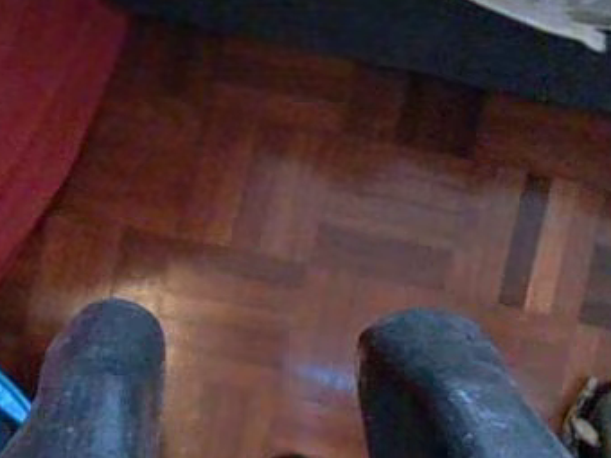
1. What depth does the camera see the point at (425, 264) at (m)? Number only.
0.692
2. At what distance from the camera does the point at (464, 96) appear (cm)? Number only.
71.0
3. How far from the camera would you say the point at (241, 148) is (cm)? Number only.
68.9
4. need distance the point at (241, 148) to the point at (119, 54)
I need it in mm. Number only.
145
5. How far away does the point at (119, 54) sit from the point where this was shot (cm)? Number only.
68.4
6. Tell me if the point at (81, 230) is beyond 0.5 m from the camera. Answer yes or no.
yes
